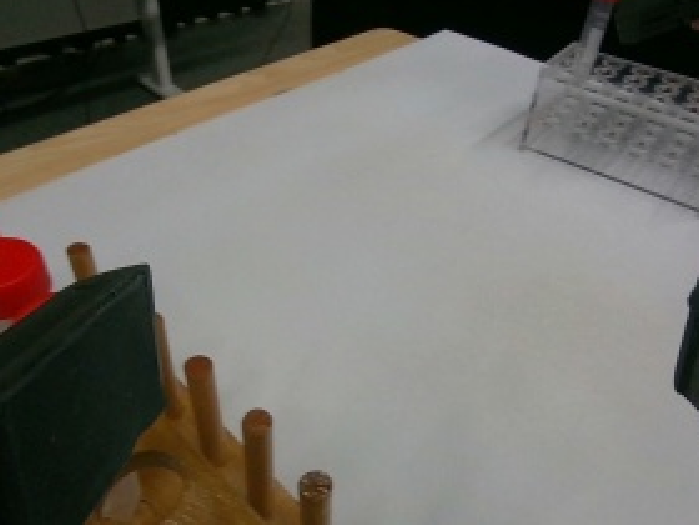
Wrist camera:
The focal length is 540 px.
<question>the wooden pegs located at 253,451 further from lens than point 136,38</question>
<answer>No</answer>
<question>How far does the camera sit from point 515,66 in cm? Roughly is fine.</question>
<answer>61</answer>
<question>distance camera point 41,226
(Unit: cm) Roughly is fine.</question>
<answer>35</answer>
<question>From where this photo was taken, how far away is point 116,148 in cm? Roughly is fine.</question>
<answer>47</answer>
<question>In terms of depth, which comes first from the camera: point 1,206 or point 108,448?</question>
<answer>point 108,448</answer>
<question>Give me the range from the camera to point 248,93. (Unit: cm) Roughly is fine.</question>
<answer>56</answer>
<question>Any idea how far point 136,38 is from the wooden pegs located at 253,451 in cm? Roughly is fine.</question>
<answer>231</answer>
